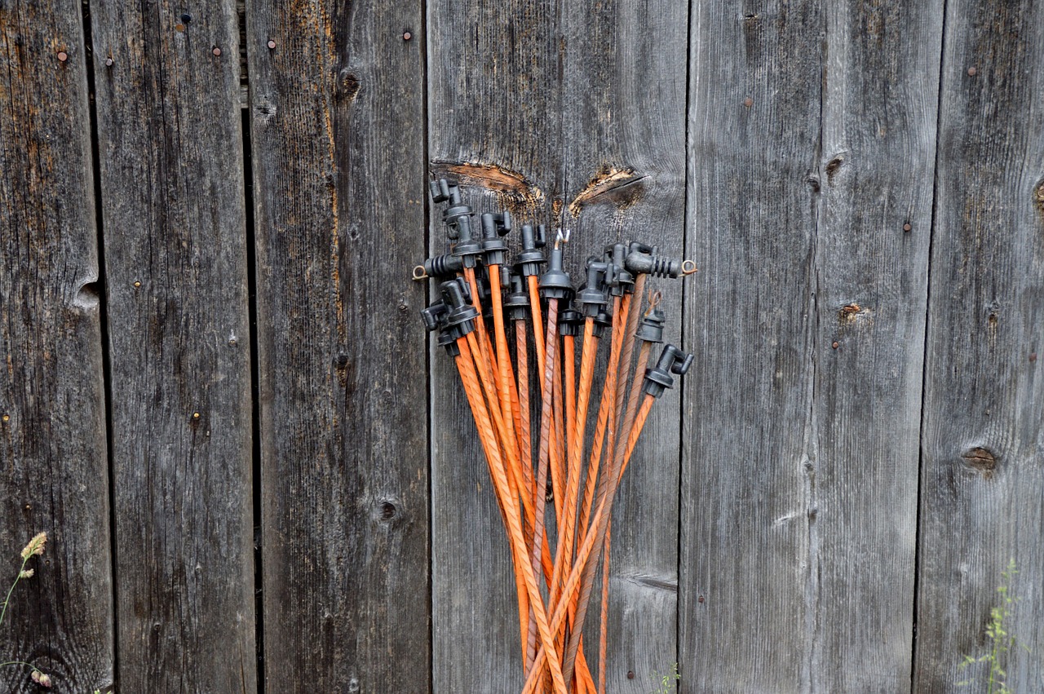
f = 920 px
- the black post cap near 555,276 width across: 26 mm
- length (the black post cap near 555,276): 60 mm
- distance between the black plastic insulator near 457,309 and the orange fiberglass fence post near 555,410: 136 mm
- the black plastic insulator near 457,309 max extent: 53 mm
